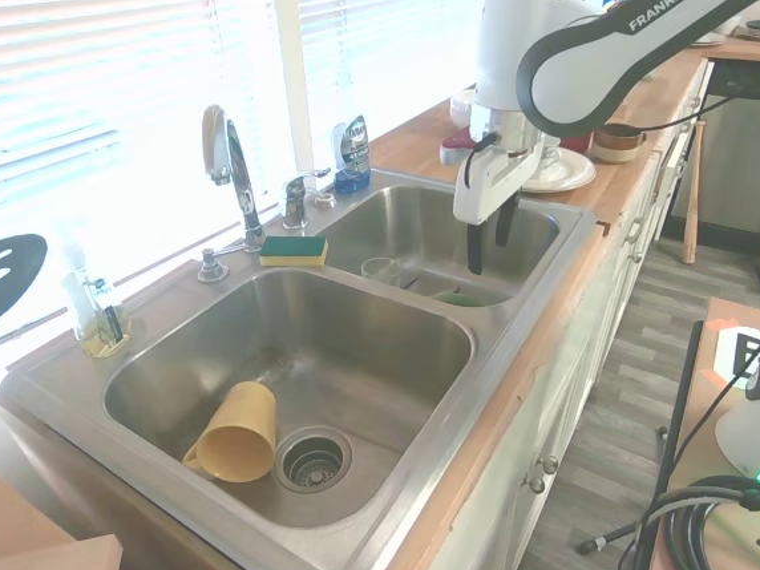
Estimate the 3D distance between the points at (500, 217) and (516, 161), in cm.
10.5
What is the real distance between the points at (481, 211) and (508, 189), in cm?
7.9
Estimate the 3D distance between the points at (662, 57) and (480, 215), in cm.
24.5
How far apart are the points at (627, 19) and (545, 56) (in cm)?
7.1
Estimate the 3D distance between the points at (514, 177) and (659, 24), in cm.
27.0
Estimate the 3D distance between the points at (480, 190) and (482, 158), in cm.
3.7
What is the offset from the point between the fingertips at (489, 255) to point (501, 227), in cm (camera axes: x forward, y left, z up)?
1.5, -2.0, 4.2
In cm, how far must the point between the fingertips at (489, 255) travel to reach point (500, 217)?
5.9
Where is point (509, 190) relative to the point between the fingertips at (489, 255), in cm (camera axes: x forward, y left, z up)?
-7.2, -1.2, 8.2
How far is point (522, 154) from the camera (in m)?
0.648
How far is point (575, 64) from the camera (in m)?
0.467
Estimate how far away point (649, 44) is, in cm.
44.6
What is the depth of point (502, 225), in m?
0.768
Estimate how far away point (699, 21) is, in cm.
42.7
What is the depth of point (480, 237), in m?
0.681
